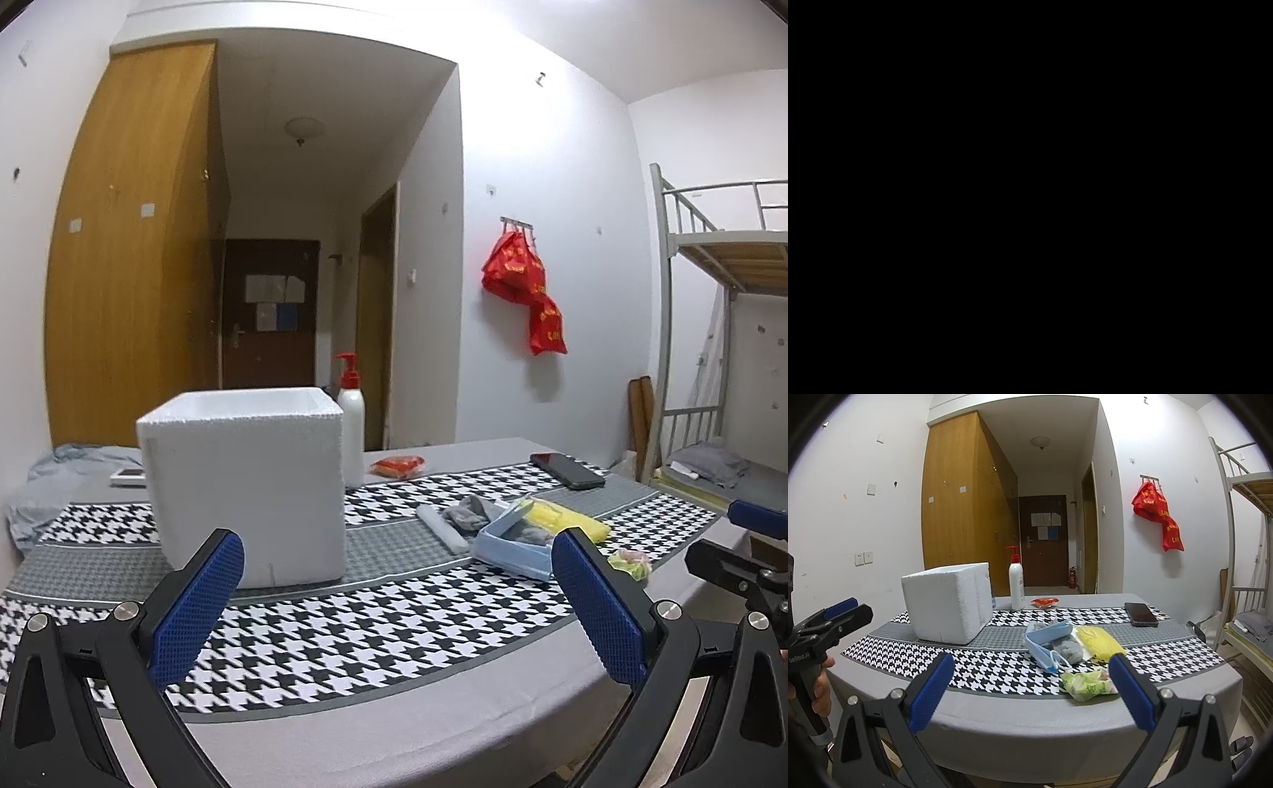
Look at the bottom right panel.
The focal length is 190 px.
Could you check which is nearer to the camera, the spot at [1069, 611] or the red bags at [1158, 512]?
The spot at [1069, 611].
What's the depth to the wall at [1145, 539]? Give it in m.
1.274 meters.
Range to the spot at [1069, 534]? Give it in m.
3.811 meters.
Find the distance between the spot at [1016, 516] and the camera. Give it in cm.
356.9 centimeters.
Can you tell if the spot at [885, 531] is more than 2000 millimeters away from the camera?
No.
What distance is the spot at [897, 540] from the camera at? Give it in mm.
1220 millimeters.
